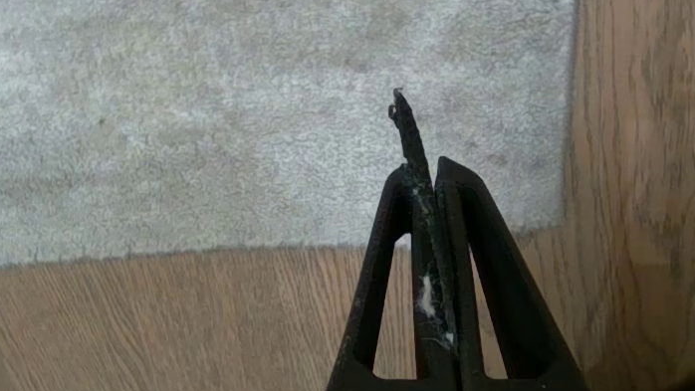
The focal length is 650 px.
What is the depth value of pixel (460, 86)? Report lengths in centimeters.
43.4 centimeters
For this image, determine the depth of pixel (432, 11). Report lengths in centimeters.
42.1 centimeters
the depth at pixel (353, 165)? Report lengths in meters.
0.463 meters
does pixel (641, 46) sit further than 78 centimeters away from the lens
no
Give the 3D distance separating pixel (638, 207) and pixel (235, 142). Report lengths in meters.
0.307 meters
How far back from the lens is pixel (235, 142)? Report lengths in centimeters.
47.0 centimeters
